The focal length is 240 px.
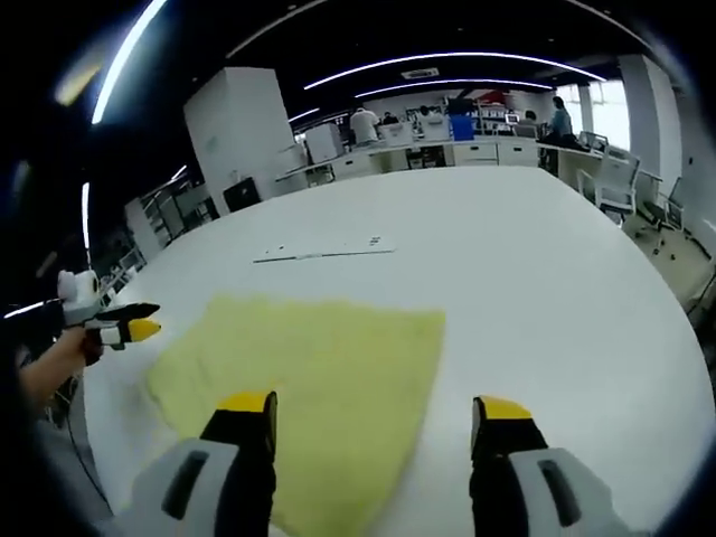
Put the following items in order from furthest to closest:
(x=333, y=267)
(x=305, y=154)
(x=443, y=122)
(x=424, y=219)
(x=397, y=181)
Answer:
(x=305, y=154) > (x=443, y=122) > (x=397, y=181) > (x=424, y=219) > (x=333, y=267)

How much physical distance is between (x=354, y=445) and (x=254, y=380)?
0.371 feet

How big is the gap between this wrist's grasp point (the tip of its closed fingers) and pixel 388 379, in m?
0.041

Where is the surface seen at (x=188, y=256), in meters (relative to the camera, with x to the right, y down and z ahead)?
(-0.669, -0.107, 0.688)

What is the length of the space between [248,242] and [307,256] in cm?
28.1

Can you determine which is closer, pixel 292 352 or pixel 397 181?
pixel 292 352

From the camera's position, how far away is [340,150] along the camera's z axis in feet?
7.337

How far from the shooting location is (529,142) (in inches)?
55.39

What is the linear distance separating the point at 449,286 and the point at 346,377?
0.146m

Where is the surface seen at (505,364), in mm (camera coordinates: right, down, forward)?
(107, 62, 155)

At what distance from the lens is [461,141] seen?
1.651 m

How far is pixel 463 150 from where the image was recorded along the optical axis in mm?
1668

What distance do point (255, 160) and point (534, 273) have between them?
3035mm

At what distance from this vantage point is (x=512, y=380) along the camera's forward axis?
0.142m

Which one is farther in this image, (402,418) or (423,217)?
(423,217)

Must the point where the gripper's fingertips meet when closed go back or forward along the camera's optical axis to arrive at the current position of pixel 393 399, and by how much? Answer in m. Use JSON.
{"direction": "forward", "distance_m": 0.024}

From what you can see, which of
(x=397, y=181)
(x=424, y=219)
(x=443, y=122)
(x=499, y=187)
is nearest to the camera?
(x=424, y=219)

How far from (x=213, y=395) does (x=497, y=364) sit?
26.0 cm

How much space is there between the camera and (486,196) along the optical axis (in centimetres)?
44.2

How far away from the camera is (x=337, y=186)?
83.4 cm

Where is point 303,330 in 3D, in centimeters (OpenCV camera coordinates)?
(-6.7, 4.7, 23.5)

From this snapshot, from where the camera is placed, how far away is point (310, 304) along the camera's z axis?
10.88 inches

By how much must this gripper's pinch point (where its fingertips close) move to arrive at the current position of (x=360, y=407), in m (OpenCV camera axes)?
(-0.017, 0.031, 0.023)

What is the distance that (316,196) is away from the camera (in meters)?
0.774

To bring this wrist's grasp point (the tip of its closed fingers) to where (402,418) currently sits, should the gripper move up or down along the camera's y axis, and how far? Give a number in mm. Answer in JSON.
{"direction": "down", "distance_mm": 34}

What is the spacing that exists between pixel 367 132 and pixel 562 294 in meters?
4.180

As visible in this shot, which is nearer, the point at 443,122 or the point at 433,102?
the point at 443,122
